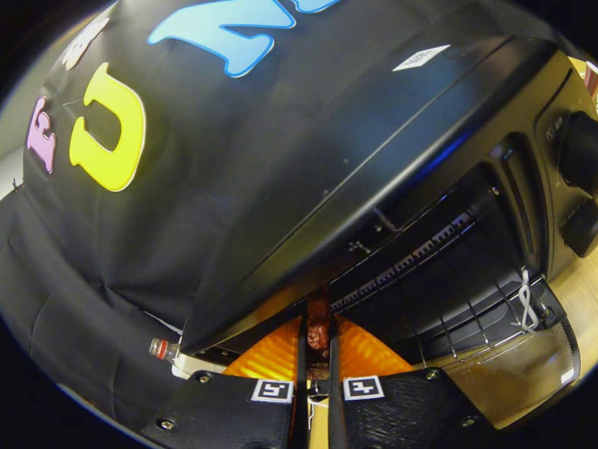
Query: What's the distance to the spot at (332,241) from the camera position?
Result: Roughly 7.7 cm from the viewpoint.
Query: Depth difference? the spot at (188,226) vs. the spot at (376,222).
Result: 42.1 cm, approximately.
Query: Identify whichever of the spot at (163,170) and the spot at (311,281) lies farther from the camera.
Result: The spot at (163,170), it's more distant.
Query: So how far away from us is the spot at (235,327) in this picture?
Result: I'd estimate 10.9 cm.
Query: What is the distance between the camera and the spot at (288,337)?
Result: That's 10.8 cm.
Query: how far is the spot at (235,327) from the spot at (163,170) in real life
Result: approx 43.4 cm
